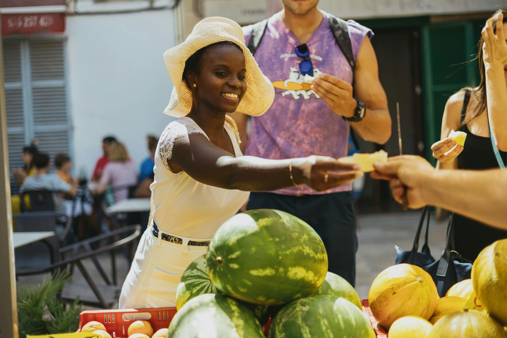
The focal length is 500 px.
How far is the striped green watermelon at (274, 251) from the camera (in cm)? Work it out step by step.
Opposite edges: (206, 259), (328, 259)
Real size ≈ 30.5 cm
Size in pixels = 328 − 206 = 122 px
Depth = focal length × real size ÷ size in pixels = 500 × 30.5 ÷ 122 = 125.0 cm
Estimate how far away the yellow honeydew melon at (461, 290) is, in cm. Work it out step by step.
Opposite edges: (447, 291), (473, 291)
Real size ≈ 8.7 cm
Size in pixels = 473 − 447 = 26 px
Depth = focal length × real size ÷ size in pixels = 500 × 8.7 ÷ 26 = 167.3 cm
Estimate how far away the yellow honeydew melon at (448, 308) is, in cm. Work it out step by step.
Opposite edges: (428, 320), (467, 300)
Real size ≈ 13.6 cm
Size in pixels = √((467 − 428)² + (320 − 300)²) = 44 px
Depth = focal length × real size ÷ size in pixels = 500 × 13.6 ÷ 44 = 154.5 cm
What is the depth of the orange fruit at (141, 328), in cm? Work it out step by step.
Opposite edges: (127, 330), (153, 331)
Real size ≈ 8.2 cm
Size in pixels = √((153 − 127)² + (331 − 330)²) = 26 px
Depth = focal length × real size ÷ size in pixels = 500 × 8.2 ÷ 26 = 157.7 cm
